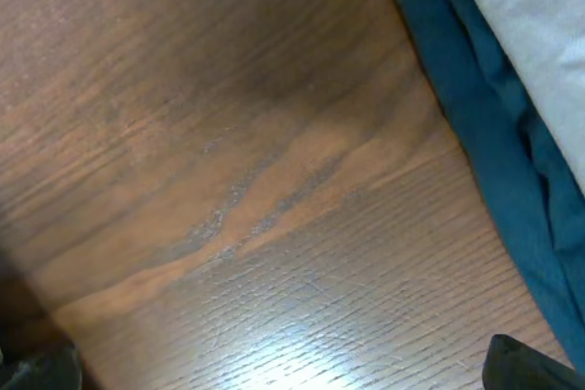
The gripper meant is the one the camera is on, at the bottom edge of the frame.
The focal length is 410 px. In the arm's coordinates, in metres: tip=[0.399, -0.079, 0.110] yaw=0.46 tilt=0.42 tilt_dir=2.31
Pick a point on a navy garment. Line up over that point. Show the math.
Navy garment: at (570, 269)
Where the gripper would land: (308, 282)
Gap right in the image ≈ 0.124 m
Gap up in the image ≈ 0.011 m
Image right, in the arm's axes = (cos(yaw), sin(yaw)) = (cos(0.46), sin(0.46)) = (0.896, 0.444)
Image up, in the arm's axes = (-sin(yaw), cos(yaw)) = (-0.444, 0.896)
Move = gap right × image right + gap up × image up = 0.124 × (0.896, 0.444) + 0.011 × (-0.444, 0.896) = (0.106, 0.065) m
Goal = tip + move = (0.399, -0.079) + (0.106, 0.065) = (0.505, -0.014) m
Distance to move = √(0.106² + 0.065²) = 0.124 m
Lined up already (within 0.02 m)? 0.124 ≥ 0.02, so no
